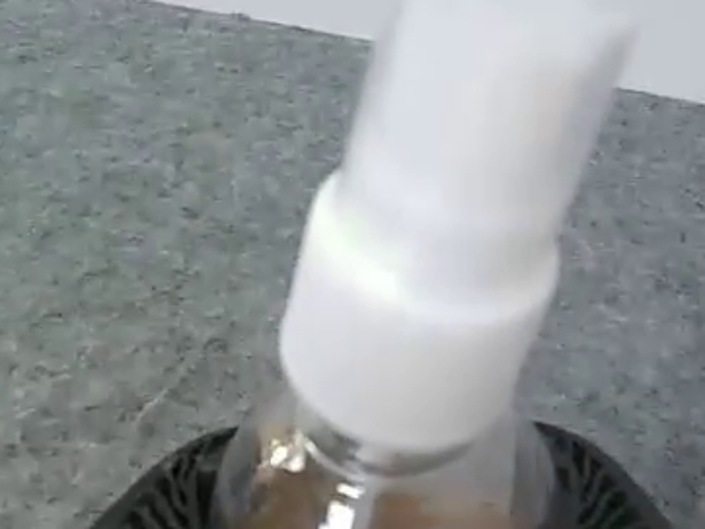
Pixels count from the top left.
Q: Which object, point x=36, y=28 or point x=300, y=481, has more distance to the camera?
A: Point x=36, y=28
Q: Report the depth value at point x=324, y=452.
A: 0.106m
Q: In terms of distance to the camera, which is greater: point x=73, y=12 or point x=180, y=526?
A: Point x=73, y=12
